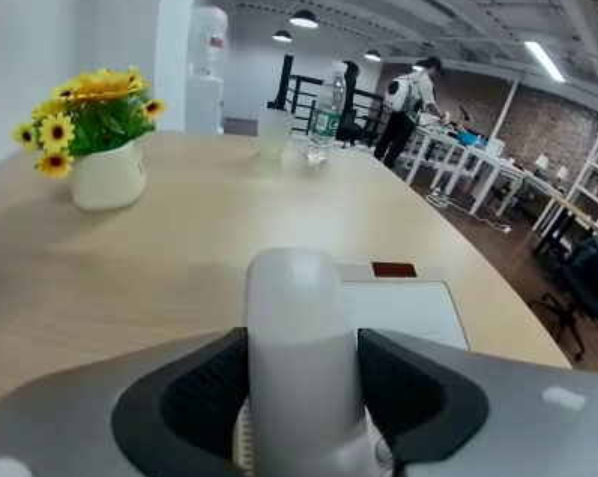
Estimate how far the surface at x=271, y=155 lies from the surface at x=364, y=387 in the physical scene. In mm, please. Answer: Measured point to point, the surface at x=364, y=387 and the surface at x=271, y=155 are 475 millimetres apart.
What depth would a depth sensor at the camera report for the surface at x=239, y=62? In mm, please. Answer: The distance between the camera and the surface at x=239, y=62 comes out to 4107 millimetres.
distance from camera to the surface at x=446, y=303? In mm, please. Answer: The surface at x=446, y=303 sits 157 millimetres from the camera.
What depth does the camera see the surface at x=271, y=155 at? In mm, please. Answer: The camera is separated from the surface at x=271, y=155 by 481 millimetres.
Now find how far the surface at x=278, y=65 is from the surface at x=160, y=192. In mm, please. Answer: From the surface at x=160, y=192 to the surface at x=278, y=65 it is 5579 millimetres.
